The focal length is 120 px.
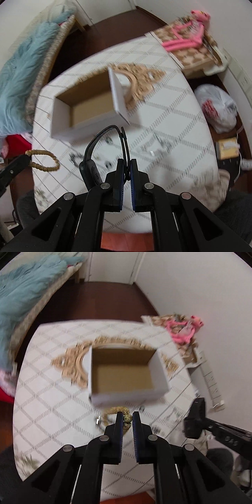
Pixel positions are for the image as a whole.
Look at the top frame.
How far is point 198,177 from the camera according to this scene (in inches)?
7.19

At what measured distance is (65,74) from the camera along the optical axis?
420mm

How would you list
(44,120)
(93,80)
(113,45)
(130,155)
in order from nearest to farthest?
(130,155)
(93,80)
(44,120)
(113,45)

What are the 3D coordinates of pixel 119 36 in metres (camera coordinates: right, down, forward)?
(-0.077, -1.095, 1.147)

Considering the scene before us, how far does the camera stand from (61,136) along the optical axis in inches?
9.72

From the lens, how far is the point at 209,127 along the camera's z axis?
0.57m

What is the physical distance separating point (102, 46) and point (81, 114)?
49.13 inches

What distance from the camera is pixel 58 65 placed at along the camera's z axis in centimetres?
136.6

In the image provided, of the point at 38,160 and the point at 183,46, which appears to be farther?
the point at 183,46

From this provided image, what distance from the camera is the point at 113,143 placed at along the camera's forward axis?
261 millimetres

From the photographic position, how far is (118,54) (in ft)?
1.16

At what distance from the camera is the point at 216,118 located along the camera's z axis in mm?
448

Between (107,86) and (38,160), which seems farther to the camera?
(38,160)

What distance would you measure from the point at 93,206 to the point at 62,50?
7.599 feet

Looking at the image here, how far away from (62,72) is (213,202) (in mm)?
1688

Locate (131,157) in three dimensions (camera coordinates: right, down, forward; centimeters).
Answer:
(1.0, 6.5, 23.9)

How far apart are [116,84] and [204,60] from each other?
57.1cm
